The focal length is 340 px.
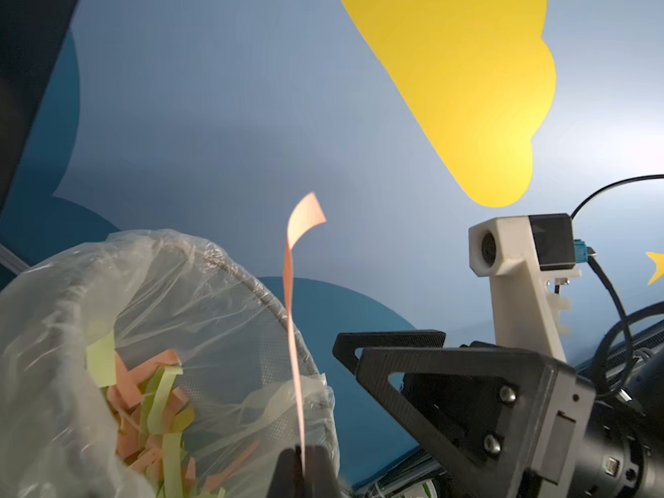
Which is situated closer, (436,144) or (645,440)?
(645,440)

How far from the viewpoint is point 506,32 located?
39.6 centimetres

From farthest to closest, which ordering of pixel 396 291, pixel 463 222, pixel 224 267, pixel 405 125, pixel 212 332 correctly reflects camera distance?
pixel 396 291 → pixel 463 222 → pixel 405 125 → pixel 212 332 → pixel 224 267

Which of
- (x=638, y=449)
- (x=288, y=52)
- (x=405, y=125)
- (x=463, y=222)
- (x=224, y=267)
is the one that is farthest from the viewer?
(x=463, y=222)

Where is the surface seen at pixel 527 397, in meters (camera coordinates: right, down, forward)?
(0.081, 0.059, 0.148)

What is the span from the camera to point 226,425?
0.374m

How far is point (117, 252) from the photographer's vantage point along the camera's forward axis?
218 millimetres

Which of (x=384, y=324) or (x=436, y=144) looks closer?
(x=436, y=144)

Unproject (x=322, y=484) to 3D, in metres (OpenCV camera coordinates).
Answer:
(-0.003, 0.050, 0.077)

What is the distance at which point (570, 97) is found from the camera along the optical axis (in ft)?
1.412

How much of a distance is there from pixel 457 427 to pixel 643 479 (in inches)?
3.73

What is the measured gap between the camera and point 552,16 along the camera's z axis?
0.393 m

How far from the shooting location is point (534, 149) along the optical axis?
45.4 centimetres

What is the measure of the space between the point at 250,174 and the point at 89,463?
0.365 meters

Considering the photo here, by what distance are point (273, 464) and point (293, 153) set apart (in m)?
0.334

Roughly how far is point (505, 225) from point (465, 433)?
0.103m

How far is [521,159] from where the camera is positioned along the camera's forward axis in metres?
0.458

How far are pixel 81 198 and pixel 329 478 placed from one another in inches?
21.44

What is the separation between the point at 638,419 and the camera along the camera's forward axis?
0.660 ft

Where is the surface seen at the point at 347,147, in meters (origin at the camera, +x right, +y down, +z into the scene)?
(0.018, -0.122, 0.443)

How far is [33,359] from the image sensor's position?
0.151 m

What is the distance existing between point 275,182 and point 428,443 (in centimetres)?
37.2

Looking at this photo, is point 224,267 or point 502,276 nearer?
point 502,276
